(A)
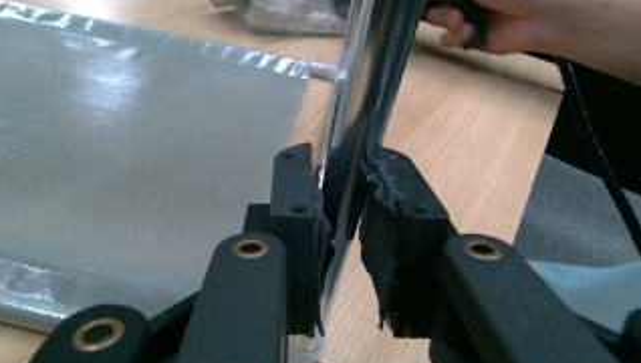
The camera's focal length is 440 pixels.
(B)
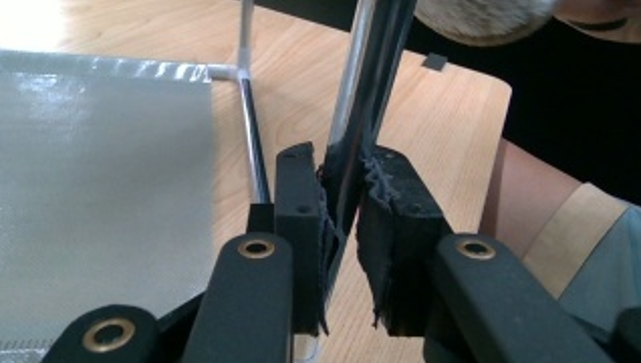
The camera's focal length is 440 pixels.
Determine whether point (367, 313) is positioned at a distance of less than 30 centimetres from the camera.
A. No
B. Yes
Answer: B
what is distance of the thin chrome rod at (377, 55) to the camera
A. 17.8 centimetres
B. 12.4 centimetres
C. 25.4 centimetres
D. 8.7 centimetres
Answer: D
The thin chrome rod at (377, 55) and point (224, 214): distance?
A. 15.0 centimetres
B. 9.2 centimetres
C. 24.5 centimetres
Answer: A
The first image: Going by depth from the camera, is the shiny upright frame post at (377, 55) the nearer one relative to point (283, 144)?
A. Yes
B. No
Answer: A
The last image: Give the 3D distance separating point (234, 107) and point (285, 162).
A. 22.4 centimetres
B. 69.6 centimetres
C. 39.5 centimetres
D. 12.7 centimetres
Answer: A
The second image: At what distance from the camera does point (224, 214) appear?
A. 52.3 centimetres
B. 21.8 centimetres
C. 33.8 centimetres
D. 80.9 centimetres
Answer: B
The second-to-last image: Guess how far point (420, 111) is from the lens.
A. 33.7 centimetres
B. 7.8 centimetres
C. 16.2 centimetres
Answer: A
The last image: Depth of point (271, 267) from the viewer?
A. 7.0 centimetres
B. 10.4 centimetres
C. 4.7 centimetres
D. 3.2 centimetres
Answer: A
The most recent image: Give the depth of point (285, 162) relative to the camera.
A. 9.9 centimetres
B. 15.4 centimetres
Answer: A
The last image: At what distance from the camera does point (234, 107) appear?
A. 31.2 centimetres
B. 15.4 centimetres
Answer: A
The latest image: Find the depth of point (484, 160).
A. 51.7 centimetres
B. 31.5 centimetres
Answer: B
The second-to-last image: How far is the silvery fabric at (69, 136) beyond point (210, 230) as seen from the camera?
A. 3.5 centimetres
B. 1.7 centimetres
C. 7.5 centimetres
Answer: A
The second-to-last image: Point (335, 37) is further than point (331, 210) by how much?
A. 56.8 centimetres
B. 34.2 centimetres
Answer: B
